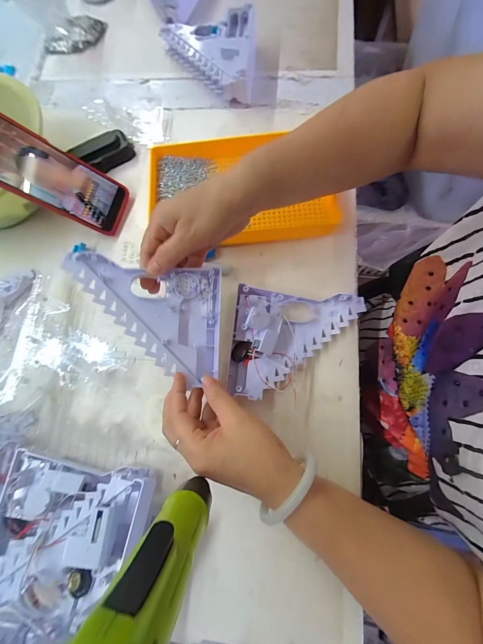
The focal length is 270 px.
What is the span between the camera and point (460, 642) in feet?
0.645

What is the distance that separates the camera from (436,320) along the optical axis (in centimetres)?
25.7

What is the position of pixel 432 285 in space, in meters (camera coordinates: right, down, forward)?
(0.202, -0.038, 0.281)

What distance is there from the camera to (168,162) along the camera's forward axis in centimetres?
38.2

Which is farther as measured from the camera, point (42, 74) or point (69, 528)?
point (42, 74)

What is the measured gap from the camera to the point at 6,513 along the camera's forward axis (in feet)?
0.949

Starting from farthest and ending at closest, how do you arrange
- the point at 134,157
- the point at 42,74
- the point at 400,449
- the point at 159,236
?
the point at 42,74 > the point at 134,157 > the point at 400,449 > the point at 159,236

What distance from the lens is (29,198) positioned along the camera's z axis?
330 millimetres

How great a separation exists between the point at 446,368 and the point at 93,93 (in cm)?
65.3

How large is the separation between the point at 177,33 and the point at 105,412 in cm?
58.9

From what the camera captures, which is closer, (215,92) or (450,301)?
(450,301)

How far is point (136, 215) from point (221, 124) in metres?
0.201

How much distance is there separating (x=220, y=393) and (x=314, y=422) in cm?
12.4

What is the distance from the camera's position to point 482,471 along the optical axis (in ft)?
0.640

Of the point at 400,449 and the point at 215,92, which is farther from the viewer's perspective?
the point at 215,92

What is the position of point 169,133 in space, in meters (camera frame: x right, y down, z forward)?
(-0.114, -0.295, 0.418)

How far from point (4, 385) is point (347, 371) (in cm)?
38.6

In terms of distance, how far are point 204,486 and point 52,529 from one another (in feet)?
0.597

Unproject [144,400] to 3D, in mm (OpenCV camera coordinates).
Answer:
(-123, 98, 335)

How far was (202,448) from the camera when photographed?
0.744ft

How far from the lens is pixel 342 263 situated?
35.8 cm

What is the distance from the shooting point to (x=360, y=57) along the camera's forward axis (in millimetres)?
812

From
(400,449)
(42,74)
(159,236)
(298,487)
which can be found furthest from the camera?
(42,74)
